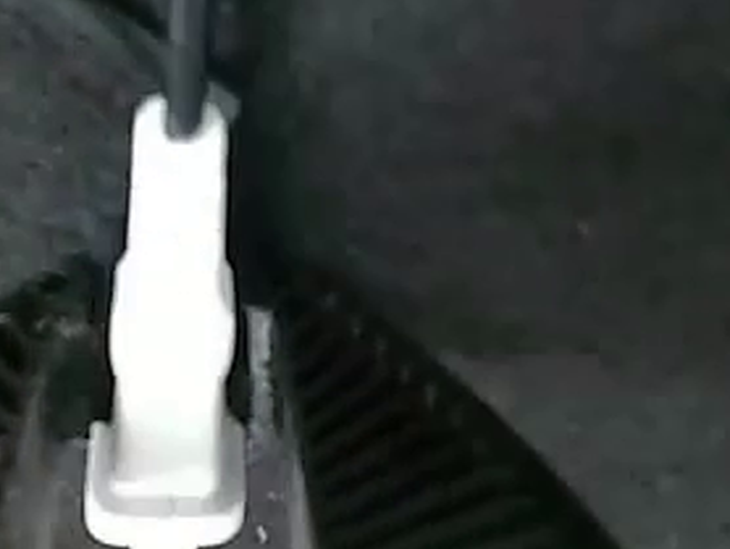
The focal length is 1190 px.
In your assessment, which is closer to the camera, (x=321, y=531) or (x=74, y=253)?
(x=321, y=531)

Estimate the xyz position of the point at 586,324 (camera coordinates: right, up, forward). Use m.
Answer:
(0.021, -0.004, 0.119)

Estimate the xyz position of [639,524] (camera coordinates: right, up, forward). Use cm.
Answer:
(3.0, -2.7, 14.3)

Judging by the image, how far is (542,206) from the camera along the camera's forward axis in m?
0.108

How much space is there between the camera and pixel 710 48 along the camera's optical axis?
9.3 cm

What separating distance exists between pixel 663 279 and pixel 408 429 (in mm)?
28

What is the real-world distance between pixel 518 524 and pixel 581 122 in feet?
0.105

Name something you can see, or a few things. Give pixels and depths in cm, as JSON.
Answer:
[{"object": "white plug", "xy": [171, 263], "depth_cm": 10.4}]

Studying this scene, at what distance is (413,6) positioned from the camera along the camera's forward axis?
0.093 metres

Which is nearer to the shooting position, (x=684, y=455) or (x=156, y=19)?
(x=156, y=19)

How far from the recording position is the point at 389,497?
0.096 m

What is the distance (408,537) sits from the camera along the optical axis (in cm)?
9.3

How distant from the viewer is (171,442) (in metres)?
0.114

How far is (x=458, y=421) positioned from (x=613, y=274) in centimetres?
2.1

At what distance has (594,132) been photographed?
101mm

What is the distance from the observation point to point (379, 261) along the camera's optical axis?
4.56 inches

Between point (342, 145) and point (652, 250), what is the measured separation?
29mm
